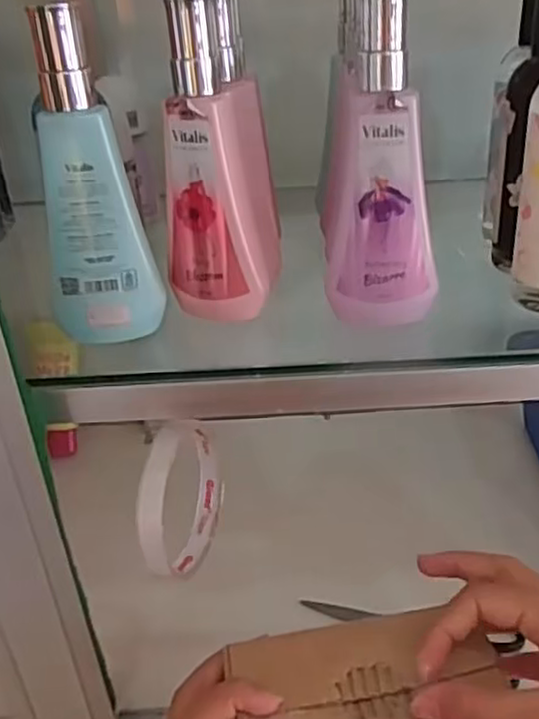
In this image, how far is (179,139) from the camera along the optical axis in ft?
1.096

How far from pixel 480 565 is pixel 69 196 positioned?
0.934 feet

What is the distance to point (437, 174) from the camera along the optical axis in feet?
1.980

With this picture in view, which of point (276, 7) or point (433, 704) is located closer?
point (433, 704)

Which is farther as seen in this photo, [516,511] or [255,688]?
[516,511]

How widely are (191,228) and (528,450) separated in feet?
1.408

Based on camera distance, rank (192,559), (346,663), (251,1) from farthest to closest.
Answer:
(251,1), (192,559), (346,663)

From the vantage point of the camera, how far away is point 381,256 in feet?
1.113

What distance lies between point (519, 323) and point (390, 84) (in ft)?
1.280

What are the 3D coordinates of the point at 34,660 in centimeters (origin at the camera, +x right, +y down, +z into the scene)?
(-13.0, 16.7, 39.9)

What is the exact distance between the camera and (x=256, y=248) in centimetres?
36.6

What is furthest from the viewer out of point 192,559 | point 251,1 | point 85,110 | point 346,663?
point 251,1

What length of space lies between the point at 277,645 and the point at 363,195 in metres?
0.230

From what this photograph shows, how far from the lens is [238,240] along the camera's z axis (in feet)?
1.162

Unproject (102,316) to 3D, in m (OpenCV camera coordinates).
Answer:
(-0.084, -0.022, 0.356)

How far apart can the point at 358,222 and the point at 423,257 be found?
0.037 metres

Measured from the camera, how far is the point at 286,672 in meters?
0.349

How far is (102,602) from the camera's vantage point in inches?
21.08

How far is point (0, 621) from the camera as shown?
385mm

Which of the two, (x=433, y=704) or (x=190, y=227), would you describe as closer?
(x=433, y=704)

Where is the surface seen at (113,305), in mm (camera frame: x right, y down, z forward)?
(-78, -27, 352)

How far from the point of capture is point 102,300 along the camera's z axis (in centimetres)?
35.2

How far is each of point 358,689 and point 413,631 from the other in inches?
1.55
